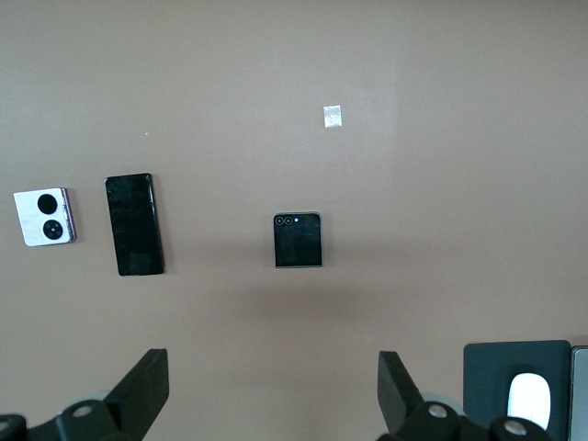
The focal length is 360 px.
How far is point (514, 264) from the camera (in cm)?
53.7
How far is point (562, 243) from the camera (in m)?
0.529
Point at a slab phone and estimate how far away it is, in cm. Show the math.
Position in the image: (134, 224)
Edge pixels: (127, 176), (142, 275)
Span in the image = √((142 − 127)² + (275 − 176)²) = 100 px
True span ≈ 15.6 cm
Distance = focal length × true span / span in the image = 360 × 15.6 / 100 = 56.2 cm
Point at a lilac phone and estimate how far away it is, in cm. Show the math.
Position in the image: (44, 217)
Edge pixels: (39, 190), (50, 244)
Span in the image = √((50 − 39)² + (244 − 190)²) = 55 px
True span ≈ 8.6 cm
Distance = focal length × true span / span in the image = 360 × 8.6 / 55 = 56.3 cm
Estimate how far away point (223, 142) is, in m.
0.533
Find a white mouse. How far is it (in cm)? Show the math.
Position in the image: (528, 400)
Edge pixels: (508, 398), (549, 402)
Span in the image = √((549 − 508)² + (402 − 398)²) = 41 px
True span ≈ 6.0 cm
Distance = focal length × true span / span in the image = 360 × 6.0 / 41 = 52.7 cm
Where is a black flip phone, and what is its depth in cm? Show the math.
Position in the image: (297, 240)
Edge pixels: (296, 212), (298, 267)
Span in the image = √((298 − 296)² + (267 − 212)²) = 55 px
True span ≈ 8.4 cm
Distance = focal length × true span / span in the image = 360 × 8.4 / 55 = 55.0 cm
